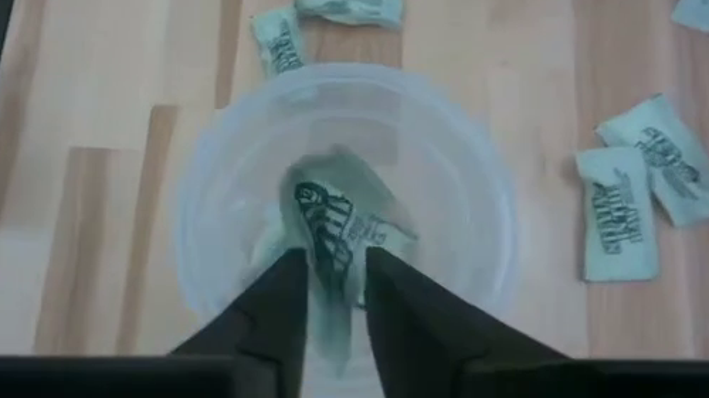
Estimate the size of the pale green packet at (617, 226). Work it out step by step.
Real span ≈ 6.3 cm
Endpoints: (612, 147), (622, 279)
Span in the image = sqrt((622 - 612)^2 + (279 - 147)^2) = 132 px
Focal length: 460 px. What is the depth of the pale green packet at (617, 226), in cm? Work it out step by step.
Distance = focal length * real span / span in the image = 460 * 6.3 / 132 = 22.0 cm
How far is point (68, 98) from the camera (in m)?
0.260
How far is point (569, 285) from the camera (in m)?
0.219
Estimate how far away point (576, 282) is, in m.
0.219
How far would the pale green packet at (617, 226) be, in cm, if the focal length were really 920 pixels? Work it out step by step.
Distance = focal length * real span / span in the image = 920 * 6.3 / 132 = 43.9 cm
